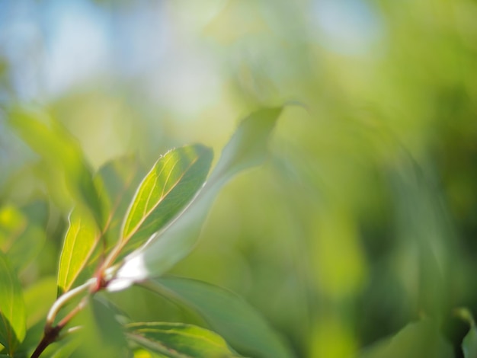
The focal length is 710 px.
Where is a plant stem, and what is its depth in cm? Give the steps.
Position in the image: (65, 301)
Edge pixels: (45, 325), (94, 279)
Apparent span = √((94 − 45)² + (325 − 279)²) = 67 px
True span ≈ 1.5 cm
Distance from the camera = focal length × true span ÷ apparent span = 710 × 1.5 ÷ 67 = 15.9 cm
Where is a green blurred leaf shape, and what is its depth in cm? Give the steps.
Position in the image: (199, 208)
Edge pixels: (121, 289), (280, 107)
Apparent span = √((280 − 121)² + (289 − 107)²) = 242 px
True span ≈ 5.7 cm
Distance from the camera = focal length × true span ÷ apparent span = 710 × 5.7 ÷ 242 = 16.7 cm
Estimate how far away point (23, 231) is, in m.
0.221
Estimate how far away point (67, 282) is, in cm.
17.2
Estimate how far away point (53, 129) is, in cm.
16.3
